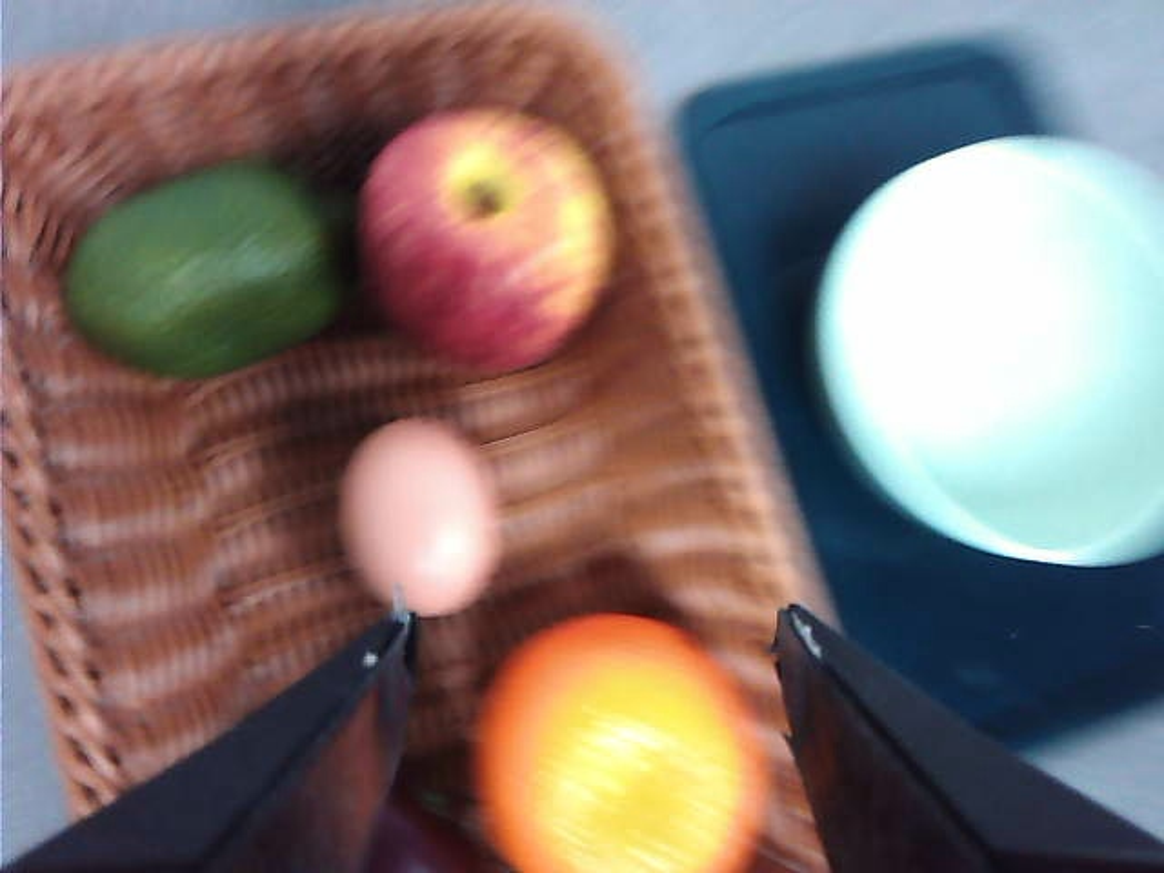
1. If the picture were mirrored vertically, on which side of the green lime-like fruit at pixel [204, 273] would the egg at pixel [419, 499] show up, left or right?
right
2. Sweeping your eyes right to left across the picture, which one do you see second, the green lime-like fruit at pixel [204, 273] or the egg at pixel [419, 499]?
the green lime-like fruit
